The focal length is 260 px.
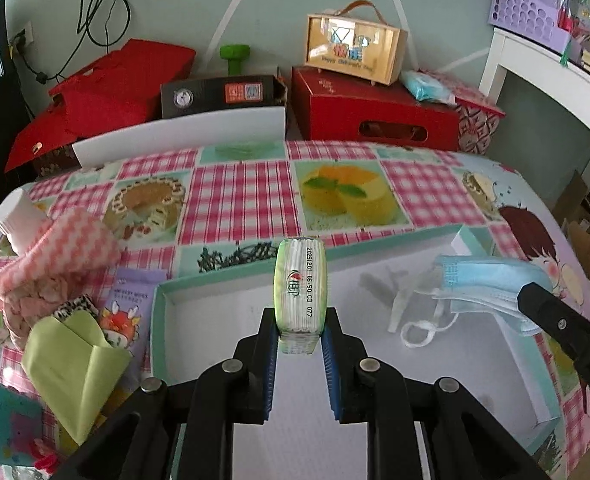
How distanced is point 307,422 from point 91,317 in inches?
7.19

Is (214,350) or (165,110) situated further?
(165,110)

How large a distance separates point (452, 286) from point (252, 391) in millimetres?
139

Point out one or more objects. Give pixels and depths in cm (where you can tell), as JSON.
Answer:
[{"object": "table", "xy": [246, 185], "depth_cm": 28.9}, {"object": "tray", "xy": [159, 296], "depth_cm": 17.0}, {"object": "tissue pack", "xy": [301, 288], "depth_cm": 11.0}, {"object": "pink cloth", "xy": [52, 255]}]

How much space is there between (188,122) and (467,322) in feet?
1.427

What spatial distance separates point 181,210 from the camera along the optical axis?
263mm

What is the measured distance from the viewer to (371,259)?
22.1 cm

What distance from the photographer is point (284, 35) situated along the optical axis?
1.607ft

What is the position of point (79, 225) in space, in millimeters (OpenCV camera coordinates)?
(-197, -15, 180)

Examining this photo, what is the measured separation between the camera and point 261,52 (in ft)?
1.703

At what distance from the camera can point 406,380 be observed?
71 mm

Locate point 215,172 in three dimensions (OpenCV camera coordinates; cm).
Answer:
(-9.5, -8.2, 30.1)

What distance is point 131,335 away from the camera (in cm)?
16.2

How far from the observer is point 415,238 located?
0.221 meters

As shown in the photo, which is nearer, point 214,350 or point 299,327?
point 299,327

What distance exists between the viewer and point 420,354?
0.172 meters

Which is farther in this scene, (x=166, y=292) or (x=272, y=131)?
(x=272, y=131)

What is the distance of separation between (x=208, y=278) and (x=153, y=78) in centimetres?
39.7
